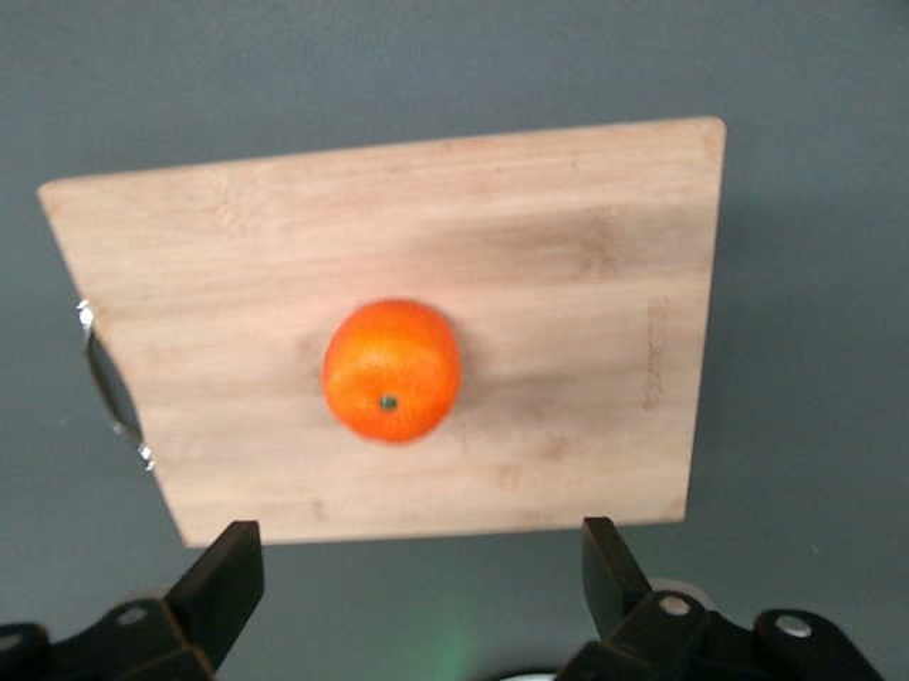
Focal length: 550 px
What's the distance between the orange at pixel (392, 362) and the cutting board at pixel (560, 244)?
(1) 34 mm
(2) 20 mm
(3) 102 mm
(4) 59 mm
3
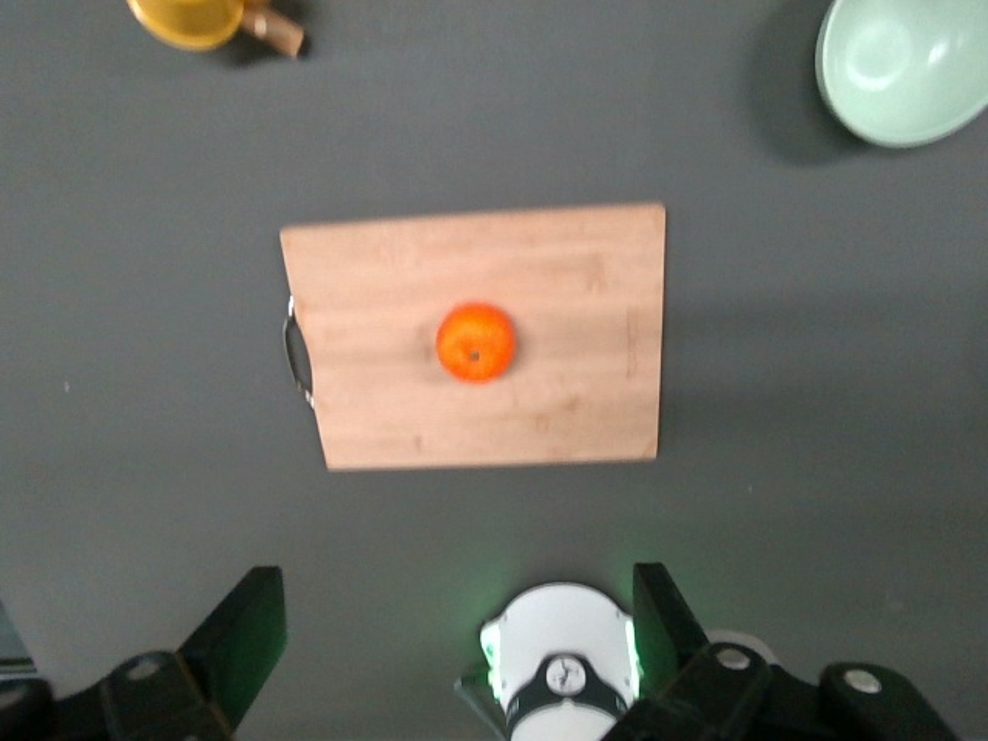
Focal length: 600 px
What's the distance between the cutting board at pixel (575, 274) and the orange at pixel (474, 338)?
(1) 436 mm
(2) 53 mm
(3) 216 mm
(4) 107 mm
4
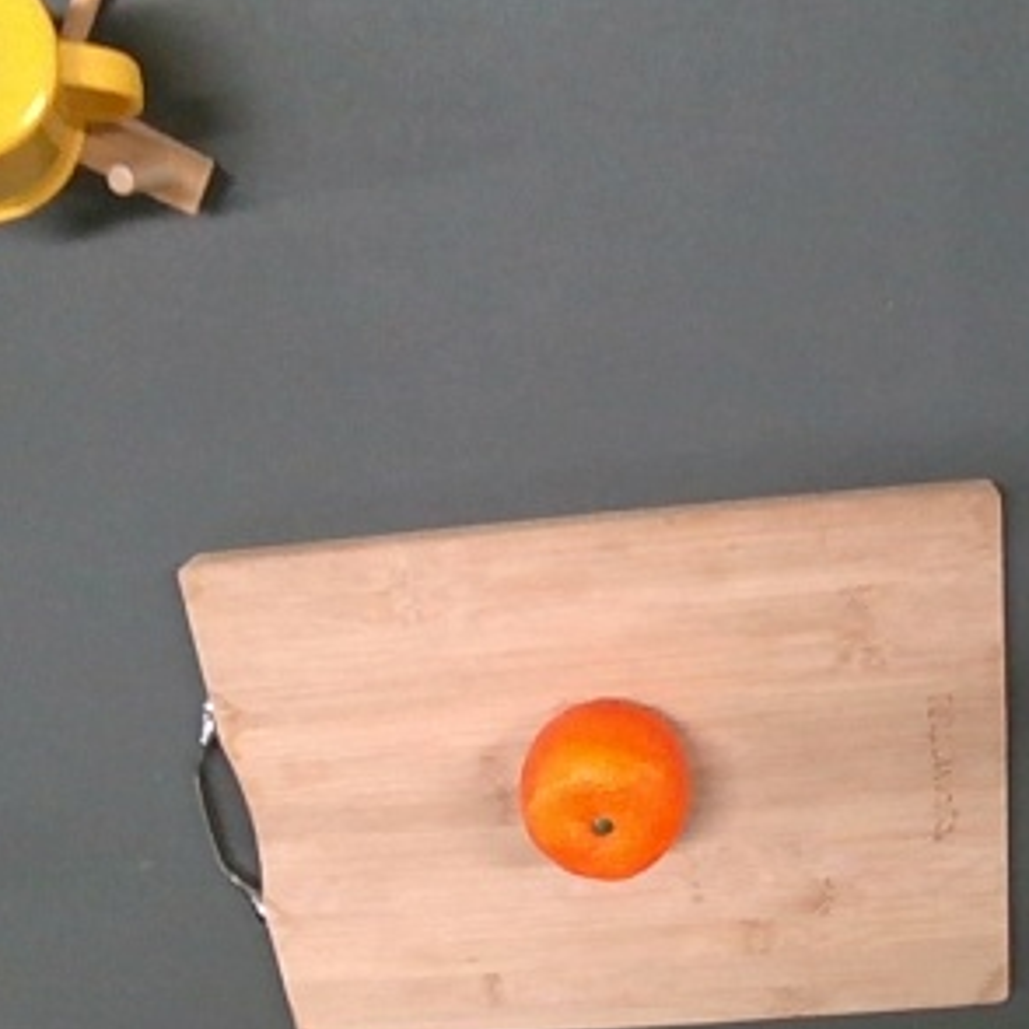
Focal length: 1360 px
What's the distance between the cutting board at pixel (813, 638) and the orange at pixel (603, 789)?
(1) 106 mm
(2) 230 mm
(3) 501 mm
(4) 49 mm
1
